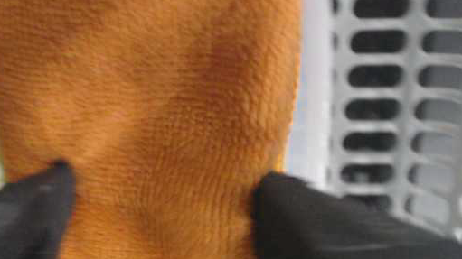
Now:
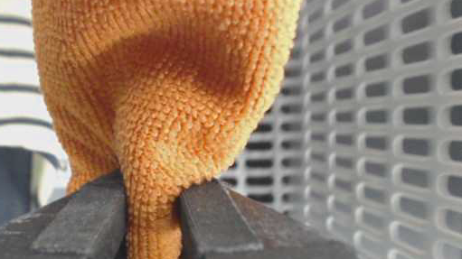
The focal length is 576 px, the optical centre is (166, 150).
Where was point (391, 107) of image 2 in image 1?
out of view
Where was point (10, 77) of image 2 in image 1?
out of view
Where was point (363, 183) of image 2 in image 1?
out of view
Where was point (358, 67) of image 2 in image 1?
out of view
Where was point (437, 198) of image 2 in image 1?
out of view
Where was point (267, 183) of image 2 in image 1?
[384, 148]
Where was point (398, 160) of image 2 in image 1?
out of view
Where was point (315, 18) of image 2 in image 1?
out of view
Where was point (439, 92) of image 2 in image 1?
out of view
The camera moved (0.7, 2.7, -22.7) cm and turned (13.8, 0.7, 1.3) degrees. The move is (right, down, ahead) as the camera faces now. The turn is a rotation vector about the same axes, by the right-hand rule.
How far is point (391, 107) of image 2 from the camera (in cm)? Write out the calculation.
Match in image 1: out of view, so can't triangulate
Estimated depth ≈ 31.1 cm
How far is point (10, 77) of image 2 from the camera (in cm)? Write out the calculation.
Match in image 1: out of view, so can't triangulate
Estimated depth ≈ 33.7 cm
